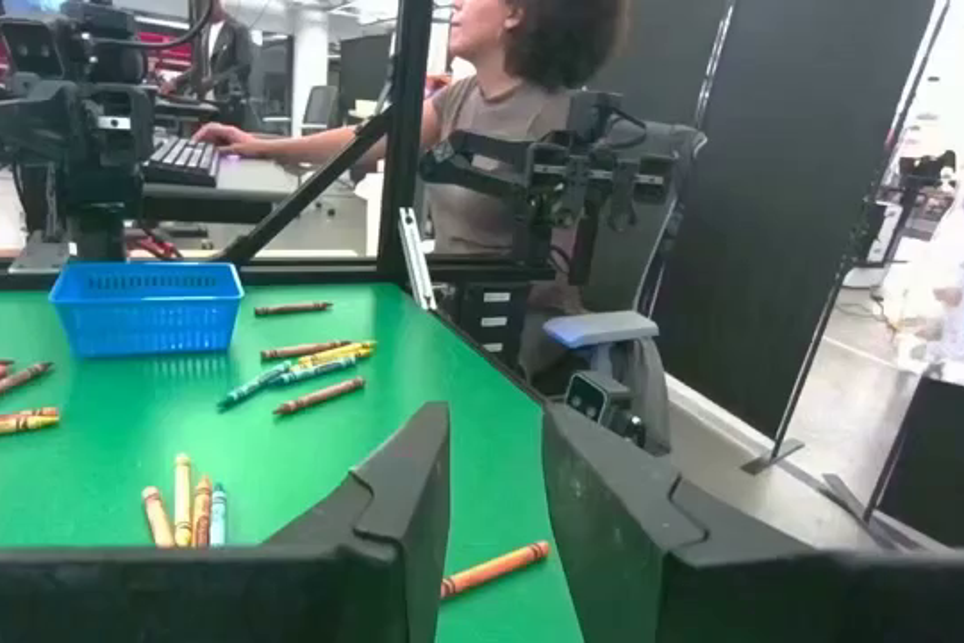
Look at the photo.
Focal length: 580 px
### Do you know how far the fingertips are from the teal crayon at pixel [340, 365]?
17.4 inches.

### Do you know how far the fingertips are from the yellow crayon at pixel [181, 458]?
12.6 inches.

